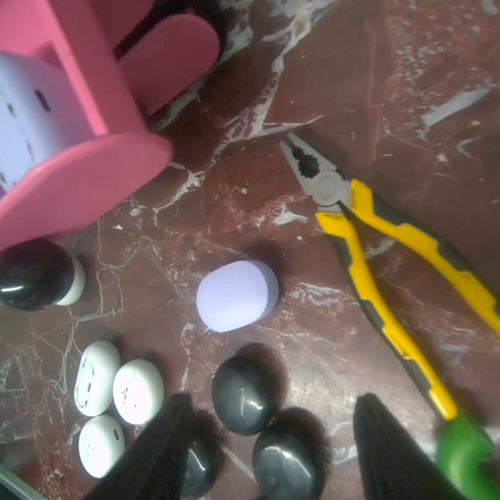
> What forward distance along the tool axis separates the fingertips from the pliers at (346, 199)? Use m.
around 0.100 m
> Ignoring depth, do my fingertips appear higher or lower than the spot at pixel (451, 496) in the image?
higher
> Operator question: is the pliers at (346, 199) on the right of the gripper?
yes
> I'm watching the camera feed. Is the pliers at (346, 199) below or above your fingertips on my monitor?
above
